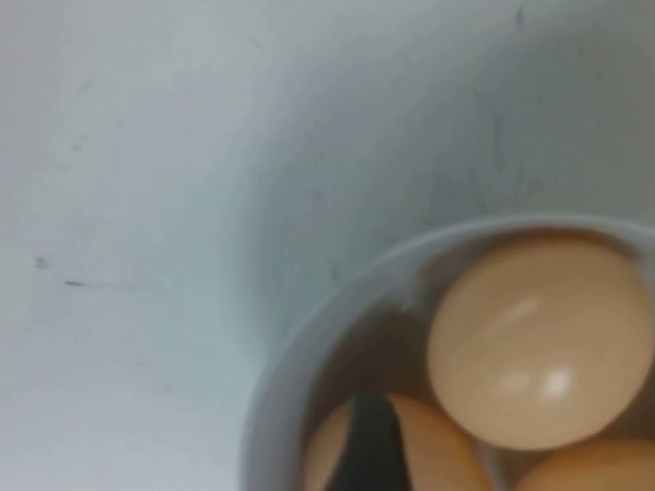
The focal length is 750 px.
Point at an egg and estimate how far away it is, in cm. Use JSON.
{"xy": [541, 342], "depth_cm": 16.1}
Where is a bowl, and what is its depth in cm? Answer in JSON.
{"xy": [361, 343], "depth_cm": 20.0}
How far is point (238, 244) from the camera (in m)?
0.217
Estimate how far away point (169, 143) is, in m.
0.219
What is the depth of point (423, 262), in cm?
18.7
